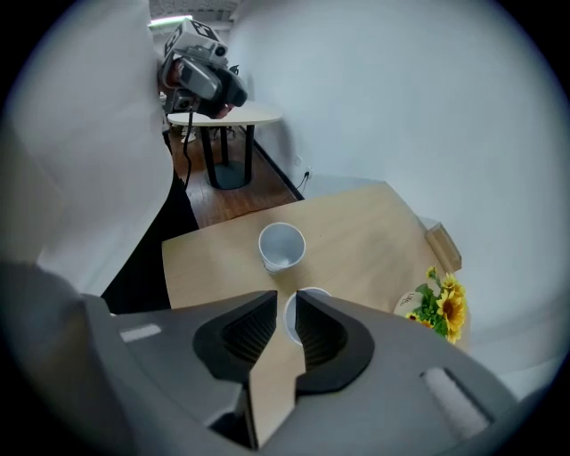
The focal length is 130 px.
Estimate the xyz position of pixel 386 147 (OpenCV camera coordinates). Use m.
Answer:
(0.551, -0.429, 0.569)

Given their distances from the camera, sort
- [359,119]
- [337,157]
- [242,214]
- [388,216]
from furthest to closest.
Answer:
1. [242,214]
2. [337,157]
3. [359,119]
4. [388,216]

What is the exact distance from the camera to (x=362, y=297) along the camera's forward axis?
10.23 inches

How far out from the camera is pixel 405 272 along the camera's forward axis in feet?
1.060

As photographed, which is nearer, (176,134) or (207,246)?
(207,246)

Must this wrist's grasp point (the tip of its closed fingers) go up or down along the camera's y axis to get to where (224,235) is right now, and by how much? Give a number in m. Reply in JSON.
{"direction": "up", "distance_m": 0.032}

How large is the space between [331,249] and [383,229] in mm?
247

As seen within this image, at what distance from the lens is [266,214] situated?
1.093 feet

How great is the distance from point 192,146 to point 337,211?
2.523 meters

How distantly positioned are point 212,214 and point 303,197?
92.9 centimetres

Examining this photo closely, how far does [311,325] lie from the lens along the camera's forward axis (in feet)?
0.264

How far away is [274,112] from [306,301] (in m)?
1.352

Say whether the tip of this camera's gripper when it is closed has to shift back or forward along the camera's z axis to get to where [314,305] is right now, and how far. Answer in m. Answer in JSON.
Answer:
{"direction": "back", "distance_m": 0.027}

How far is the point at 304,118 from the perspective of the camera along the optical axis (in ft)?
3.281

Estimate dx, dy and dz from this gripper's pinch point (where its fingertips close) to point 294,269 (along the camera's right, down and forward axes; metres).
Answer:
(0.024, 0.037, 0.162)

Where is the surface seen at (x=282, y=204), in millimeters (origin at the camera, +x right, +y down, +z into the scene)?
(-33, -231, 1420)

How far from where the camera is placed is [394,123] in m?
0.473

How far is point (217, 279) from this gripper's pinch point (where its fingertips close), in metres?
0.174

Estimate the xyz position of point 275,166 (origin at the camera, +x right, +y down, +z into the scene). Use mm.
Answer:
(-135, -776, 1678)

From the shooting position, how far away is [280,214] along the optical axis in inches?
13.50

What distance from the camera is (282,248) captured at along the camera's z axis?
26.8cm

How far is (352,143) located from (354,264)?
0.811 meters

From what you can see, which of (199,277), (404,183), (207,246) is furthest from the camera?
(404,183)

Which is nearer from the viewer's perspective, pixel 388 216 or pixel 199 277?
pixel 199 277

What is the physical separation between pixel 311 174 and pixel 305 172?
89 mm

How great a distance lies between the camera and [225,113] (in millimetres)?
174

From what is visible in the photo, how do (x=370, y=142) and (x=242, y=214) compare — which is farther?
(x=242, y=214)
